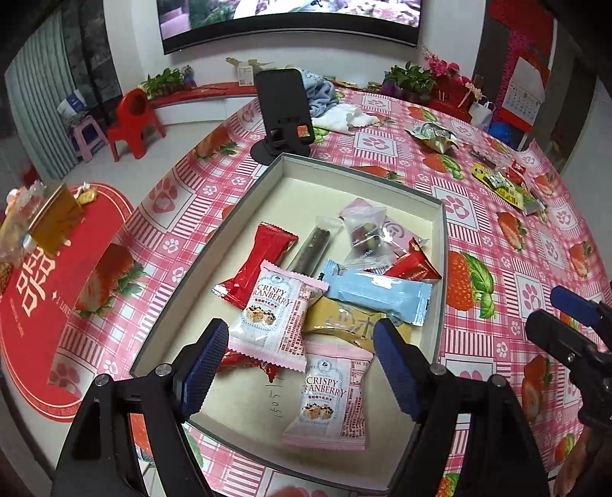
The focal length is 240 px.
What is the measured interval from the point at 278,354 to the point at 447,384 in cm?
10.9

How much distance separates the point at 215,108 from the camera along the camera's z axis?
1402mm

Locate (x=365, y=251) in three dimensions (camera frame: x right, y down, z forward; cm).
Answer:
(5.8, -0.9, 20.6)

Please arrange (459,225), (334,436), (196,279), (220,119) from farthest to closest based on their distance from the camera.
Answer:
1. (220,119)
2. (459,225)
3. (196,279)
4. (334,436)

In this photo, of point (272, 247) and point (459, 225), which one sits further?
point (459, 225)

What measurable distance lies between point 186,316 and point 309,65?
1731 mm

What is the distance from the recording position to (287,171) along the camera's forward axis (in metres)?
0.288

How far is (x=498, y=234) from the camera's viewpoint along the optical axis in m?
0.253

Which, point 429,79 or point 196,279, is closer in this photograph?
point 196,279

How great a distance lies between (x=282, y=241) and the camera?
8.55 inches

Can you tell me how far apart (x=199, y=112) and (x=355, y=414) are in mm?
2001

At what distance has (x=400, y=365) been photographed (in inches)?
3.08

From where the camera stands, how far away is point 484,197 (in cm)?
29.4

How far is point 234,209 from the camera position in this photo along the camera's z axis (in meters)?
0.217

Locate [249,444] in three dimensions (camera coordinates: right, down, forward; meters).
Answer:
(-0.037, 0.133, 0.130)

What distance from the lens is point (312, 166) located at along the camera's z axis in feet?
0.886

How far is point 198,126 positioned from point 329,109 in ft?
5.459

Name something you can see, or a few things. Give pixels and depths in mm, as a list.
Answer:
- box (444, 245): 200 mm
- boxed snacks (379, 293): 181 mm
